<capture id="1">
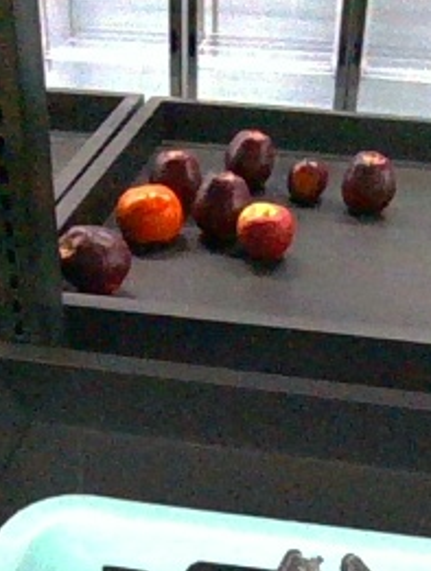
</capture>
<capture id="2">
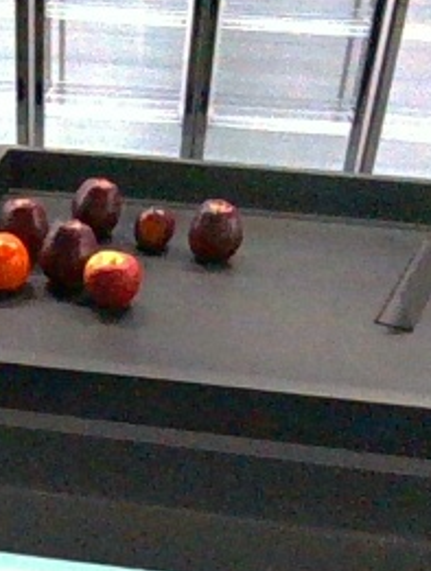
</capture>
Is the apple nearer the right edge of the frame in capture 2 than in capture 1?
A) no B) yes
A) no
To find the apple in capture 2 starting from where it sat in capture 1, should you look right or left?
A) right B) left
B) left
